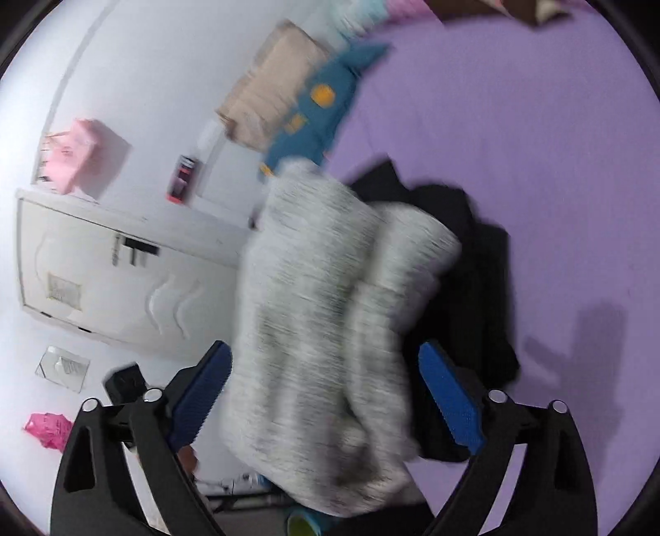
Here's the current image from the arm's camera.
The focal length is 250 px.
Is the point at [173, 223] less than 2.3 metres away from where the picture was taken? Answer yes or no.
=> yes
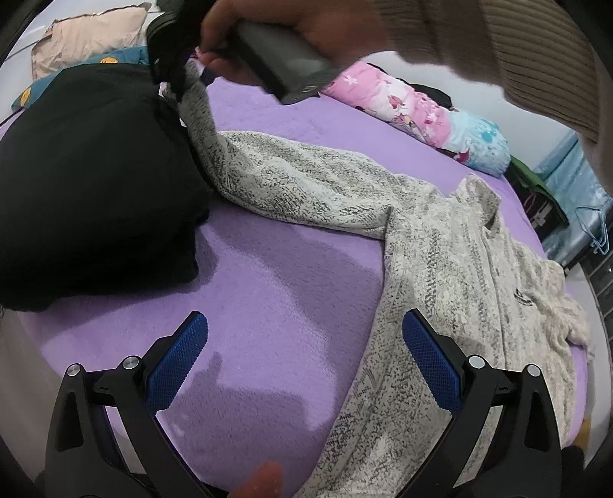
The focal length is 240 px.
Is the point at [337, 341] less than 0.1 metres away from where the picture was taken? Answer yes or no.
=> no
